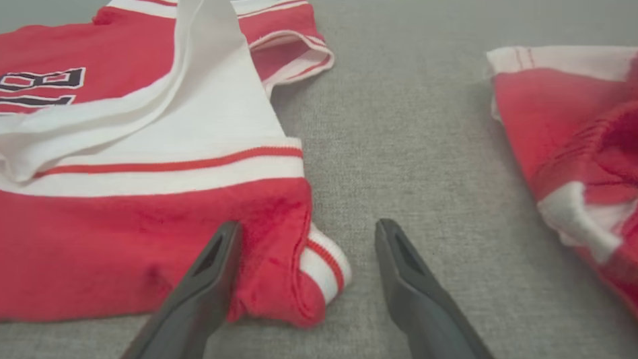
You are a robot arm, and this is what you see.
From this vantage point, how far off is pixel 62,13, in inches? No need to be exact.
22
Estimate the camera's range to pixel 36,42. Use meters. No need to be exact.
0.24
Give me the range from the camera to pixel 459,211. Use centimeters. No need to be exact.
12
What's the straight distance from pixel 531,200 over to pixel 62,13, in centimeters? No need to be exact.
75
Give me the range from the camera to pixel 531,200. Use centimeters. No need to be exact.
12
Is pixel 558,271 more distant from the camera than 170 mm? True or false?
false
